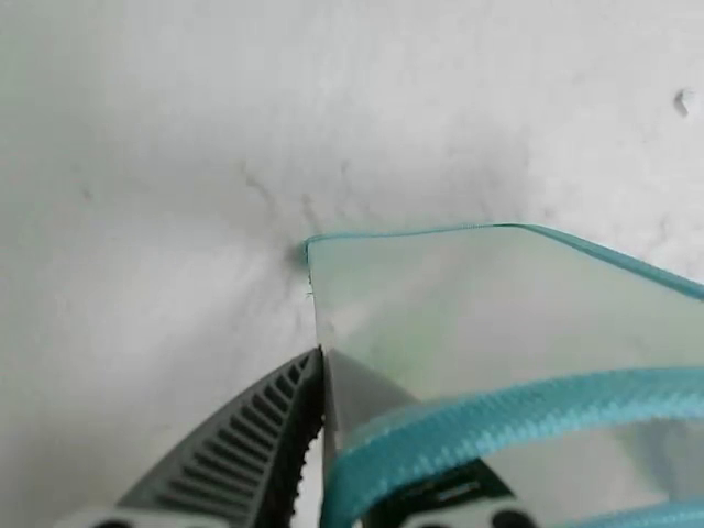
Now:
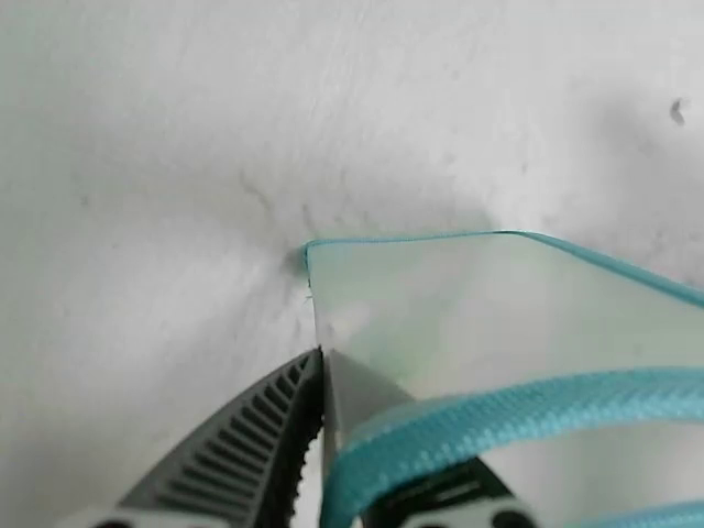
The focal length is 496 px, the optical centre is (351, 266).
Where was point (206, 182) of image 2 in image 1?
[206, 176]
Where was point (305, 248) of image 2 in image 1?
[305, 244]
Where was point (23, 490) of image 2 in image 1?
[23, 484]
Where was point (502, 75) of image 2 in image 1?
[502, 68]
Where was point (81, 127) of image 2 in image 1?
[83, 122]
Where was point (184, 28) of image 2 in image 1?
[184, 23]
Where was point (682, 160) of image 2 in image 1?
[684, 151]
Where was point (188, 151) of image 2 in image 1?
[189, 145]
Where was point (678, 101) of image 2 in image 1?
[681, 93]
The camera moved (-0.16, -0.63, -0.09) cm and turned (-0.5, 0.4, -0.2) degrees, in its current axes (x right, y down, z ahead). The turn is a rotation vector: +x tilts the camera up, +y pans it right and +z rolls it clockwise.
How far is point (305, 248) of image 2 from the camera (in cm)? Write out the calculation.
In image 1: (305, 244)
Lens distortion: small
Corrected for the turn = (305, 244) rotated by (0.5, -0.4, 0.2) degrees = (302, 239)
Shift in y = 239 - 248 = -9 px, too small to triangulate
Estimated depth ~ 27.7 cm
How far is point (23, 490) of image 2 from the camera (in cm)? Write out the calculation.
In image 1: (23, 484)
Lens distortion: small
Corrected for the turn = (23, 484) rotated by (0.5, -0.4, 0.2) degrees = (19, 479)
Shift in y = 479 - 490 = -11 px
Pixels from centre = 479 - 266 = 213 px
Depth = (focal length * move down - pixels from centre * move ahead) / shift = (496 * (-0.63) - 213 * (-0.09)) / (-11) = (-312.48 - (-19.17)) / (-11) = -293.31 / (-11) = 26.7 cm
